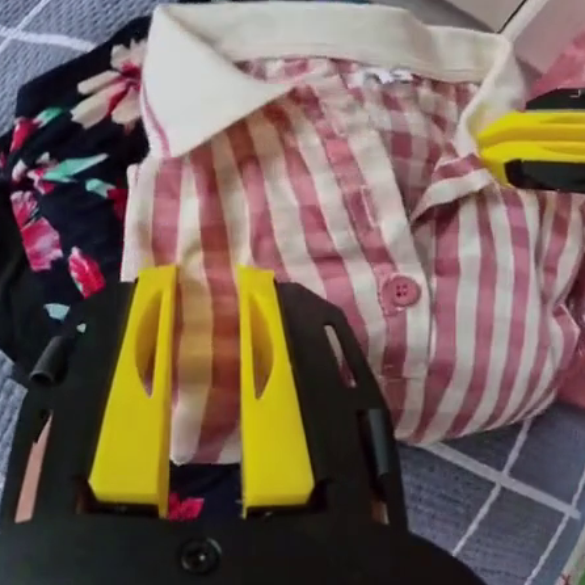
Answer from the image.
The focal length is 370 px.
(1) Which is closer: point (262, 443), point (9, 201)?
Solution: point (262, 443)
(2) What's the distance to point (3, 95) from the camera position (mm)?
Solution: 228mm
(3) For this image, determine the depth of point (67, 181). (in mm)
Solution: 184mm
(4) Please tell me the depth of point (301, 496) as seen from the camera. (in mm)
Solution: 65mm
